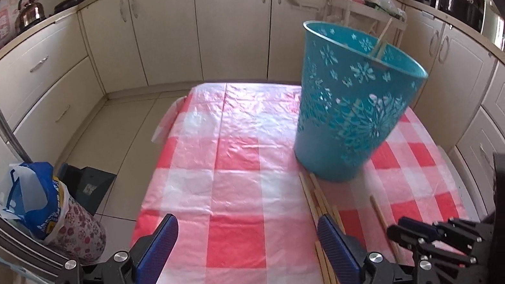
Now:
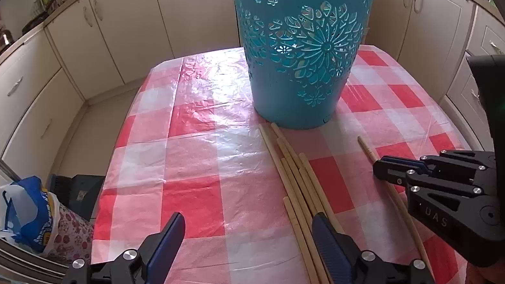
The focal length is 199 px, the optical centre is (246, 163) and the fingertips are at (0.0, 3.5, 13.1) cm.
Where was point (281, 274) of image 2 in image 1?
out of view
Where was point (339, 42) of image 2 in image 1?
[386, 123]
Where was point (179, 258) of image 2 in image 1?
out of view
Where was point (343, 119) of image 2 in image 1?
[368, 175]
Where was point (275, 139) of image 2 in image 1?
[312, 189]
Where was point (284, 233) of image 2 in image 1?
[313, 270]
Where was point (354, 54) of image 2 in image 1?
[392, 129]
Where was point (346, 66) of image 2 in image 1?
[384, 139]
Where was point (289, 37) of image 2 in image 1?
[351, 114]
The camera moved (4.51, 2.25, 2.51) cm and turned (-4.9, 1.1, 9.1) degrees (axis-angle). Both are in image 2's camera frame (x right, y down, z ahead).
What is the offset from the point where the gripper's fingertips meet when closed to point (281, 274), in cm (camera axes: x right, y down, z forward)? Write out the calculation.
In image 1: out of view, so can't triangulate
Depth by eye ≈ 12.6 cm
Right of the camera ≈ 2.5 cm
Down from the camera ≈ 8.1 cm
From the fingertips = (right, down, depth) - fingertips = (2.5, 8.1, 12.6) - (0.0, 3.5, 13.1) = (2.5, 4.6, -0.5) cm
Would closing now pinch that exact spot? no
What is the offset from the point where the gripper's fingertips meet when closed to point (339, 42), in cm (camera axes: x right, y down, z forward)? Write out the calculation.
In image 1: (386, 123)
Lens distortion: too large to triangulate
Depth by eye ≈ 11.4 cm
Right of the camera ≈ 6.8 cm
Down from the camera ≈ -8.8 cm
From the fingertips = (right, down, depth) - fingertips = (6.8, -8.8, 11.4) - (0.0, 3.5, 13.1) = (6.8, -12.3, -1.7) cm
Would closing now pinch that exact spot? no
